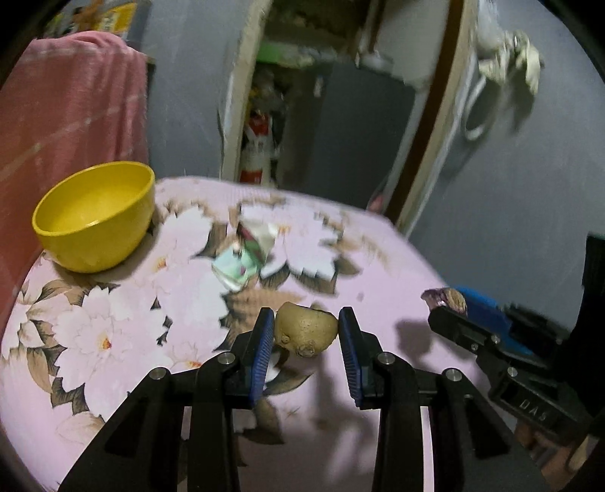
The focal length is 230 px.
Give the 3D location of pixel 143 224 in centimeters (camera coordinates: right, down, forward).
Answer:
(-14.3, -2.8, 17.1)

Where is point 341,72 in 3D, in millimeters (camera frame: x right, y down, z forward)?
(158, -764, 743)

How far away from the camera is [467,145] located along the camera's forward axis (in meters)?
0.672

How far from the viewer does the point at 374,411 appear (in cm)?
12.2

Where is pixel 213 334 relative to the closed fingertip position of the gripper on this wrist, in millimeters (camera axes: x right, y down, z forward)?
(-65, 22, 22)

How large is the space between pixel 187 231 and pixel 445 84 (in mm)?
958

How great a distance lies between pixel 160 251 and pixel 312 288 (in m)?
0.145

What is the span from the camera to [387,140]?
3.339ft

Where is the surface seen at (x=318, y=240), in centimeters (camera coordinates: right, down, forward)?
(1.4, -1.5, 22.5)

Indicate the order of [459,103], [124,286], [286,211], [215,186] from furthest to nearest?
[459,103]
[215,186]
[286,211]
[124,286]

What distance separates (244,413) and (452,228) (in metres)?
0.959

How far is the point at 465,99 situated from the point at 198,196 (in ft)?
3.055

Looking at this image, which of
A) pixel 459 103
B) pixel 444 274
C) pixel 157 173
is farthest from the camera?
pixel 444 274

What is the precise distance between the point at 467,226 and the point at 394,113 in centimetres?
65.1

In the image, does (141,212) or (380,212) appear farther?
(380,212)

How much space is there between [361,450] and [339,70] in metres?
1.095

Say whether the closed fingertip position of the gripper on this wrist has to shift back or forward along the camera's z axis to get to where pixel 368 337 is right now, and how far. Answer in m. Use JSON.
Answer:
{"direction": "back", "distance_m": 0.036}

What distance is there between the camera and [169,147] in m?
0.487

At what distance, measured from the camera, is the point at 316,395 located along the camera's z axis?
130mm

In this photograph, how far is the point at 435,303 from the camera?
13.4 cm

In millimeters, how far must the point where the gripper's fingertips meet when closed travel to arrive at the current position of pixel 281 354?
43

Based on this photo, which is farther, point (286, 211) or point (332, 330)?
point (286, 211)

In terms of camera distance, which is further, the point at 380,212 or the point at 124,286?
the point at 380,212

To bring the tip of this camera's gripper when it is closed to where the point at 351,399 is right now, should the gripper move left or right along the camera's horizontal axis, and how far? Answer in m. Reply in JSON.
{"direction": "right", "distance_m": 0.031}

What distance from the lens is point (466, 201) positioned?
719mm

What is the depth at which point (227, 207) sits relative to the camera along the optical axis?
9.00 inches

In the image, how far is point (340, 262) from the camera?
0.708 ft
